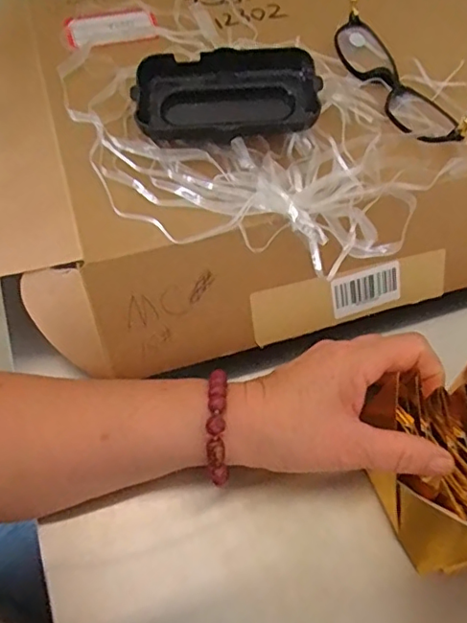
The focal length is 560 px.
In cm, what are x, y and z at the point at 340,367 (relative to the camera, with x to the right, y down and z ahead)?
(6.0, 3.1, 30.7)

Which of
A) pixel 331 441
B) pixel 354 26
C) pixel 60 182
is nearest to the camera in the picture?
pixel 331 441

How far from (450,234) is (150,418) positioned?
229mm

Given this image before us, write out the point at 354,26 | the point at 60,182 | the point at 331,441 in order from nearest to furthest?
the point at 331,441, the point at 60,182, the point at 354,26

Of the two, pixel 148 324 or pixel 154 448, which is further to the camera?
pixel 148 324

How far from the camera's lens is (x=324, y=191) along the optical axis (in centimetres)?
32.0

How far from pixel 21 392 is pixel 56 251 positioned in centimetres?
8.1

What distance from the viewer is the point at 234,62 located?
34.6 cm

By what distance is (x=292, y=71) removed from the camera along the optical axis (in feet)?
1.127

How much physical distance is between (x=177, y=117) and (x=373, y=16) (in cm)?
17.0

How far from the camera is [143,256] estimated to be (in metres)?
0.318

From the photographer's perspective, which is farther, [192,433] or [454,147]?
[454,147]

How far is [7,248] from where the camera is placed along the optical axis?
338mm

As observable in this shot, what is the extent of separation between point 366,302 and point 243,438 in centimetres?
13.2

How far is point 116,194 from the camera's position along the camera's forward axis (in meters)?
0.330

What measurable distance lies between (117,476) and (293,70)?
0.266 metres

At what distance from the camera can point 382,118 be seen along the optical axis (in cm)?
36.5

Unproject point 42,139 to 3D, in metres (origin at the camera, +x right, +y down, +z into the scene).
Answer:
(-0.121, -0.110, 0.356)

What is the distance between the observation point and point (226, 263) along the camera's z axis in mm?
332

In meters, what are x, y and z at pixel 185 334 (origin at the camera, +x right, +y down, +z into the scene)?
(-0.030, 0.014, 0.347)

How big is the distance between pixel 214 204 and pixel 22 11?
229mm

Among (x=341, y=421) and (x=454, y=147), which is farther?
(x=454, y=147)

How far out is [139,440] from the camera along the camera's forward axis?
302 millimetres
